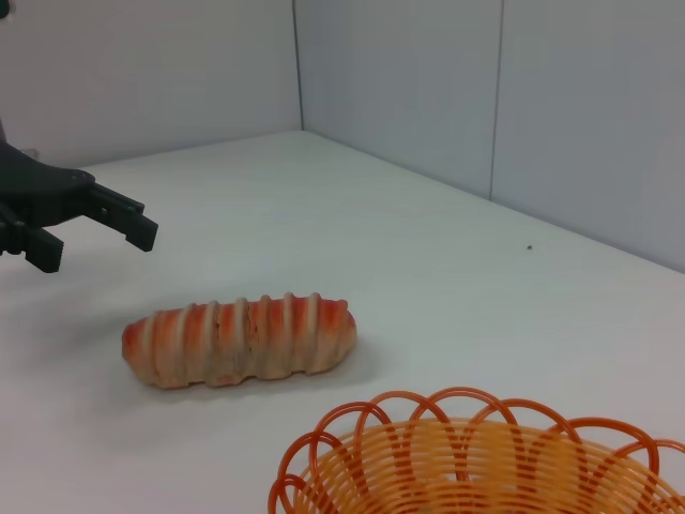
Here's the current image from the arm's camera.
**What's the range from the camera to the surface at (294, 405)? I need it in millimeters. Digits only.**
398

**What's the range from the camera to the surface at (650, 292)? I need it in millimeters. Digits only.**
511

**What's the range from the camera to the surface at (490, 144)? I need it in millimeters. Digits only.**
695

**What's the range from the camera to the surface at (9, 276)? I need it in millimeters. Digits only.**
581

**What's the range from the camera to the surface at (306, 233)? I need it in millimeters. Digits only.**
647

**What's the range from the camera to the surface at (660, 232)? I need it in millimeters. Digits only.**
550

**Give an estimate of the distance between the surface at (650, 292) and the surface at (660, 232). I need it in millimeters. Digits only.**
68

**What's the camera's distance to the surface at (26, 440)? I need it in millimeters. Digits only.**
377

